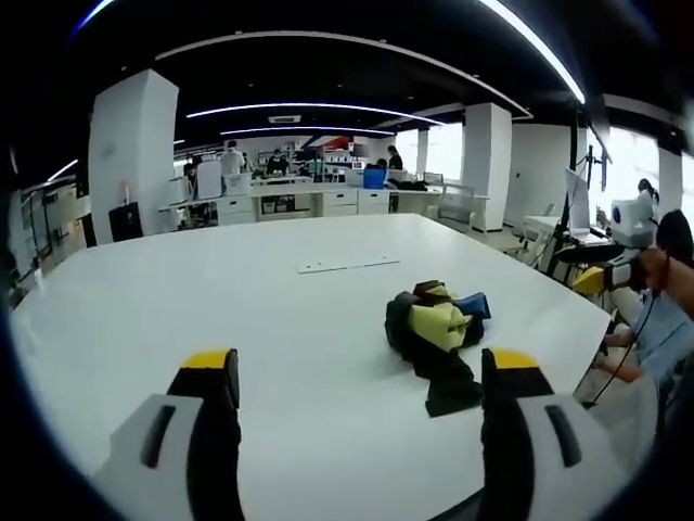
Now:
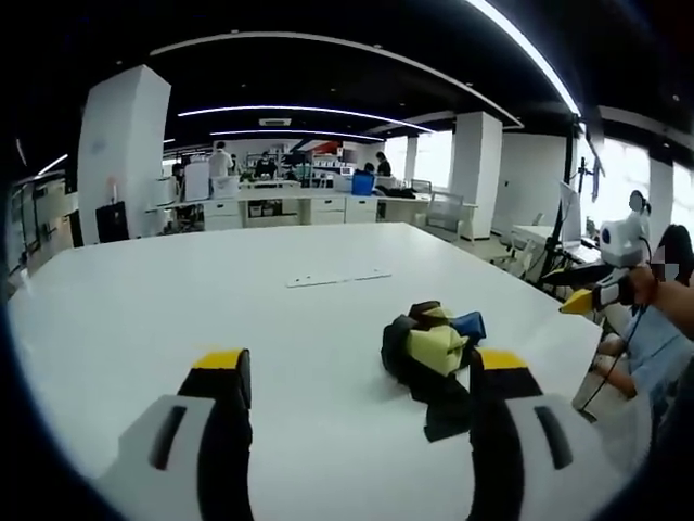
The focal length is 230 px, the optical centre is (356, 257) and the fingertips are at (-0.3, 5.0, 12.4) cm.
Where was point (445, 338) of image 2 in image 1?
[446, 313]
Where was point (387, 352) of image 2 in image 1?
[391, 328]
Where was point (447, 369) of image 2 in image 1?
[449, 345]
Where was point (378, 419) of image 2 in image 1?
[381, 396]
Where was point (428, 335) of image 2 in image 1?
[430, 311]
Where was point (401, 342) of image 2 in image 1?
[404, 317]
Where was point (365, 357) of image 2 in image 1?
[370, 336]
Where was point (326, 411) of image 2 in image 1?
[330, 387]
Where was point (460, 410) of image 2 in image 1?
[462, 386]
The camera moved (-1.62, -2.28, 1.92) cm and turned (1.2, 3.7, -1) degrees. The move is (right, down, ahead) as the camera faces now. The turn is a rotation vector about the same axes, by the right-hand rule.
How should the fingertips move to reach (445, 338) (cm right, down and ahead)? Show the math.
Match in image 1: (446, 313)
Lens distortion: too large to triangulate
Depth ≈ 28.8 cm
Right of the camera ≈ 12.2 cm
Down from the camera ≈ 11.2 cm
Offset = (right, down, depth) − fingertips = (12.2, 11.2, 28.8) − (-0.3, 5.0, 12.4) = (12.5, 6.2, 16.4) cm
If I closed now, would that point be between the fingertips? no
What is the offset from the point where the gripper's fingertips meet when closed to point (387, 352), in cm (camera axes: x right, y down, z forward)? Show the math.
Match in image 1: (391, 328)
Lens distortion: too large to triangulate
Depth ≈ 30.3 cm
Right of the camera ≈ 4.3 cm
Down from the camera ≈ 13.4 cm
Offset = (right, down, depth) − fingertips = (4.3, 13.4, 30.3) − (-0.3, 5.0, 12.4) = (4.6, 8.4, 17.9) cm
If I closed now, would that point be between the fingertips? no
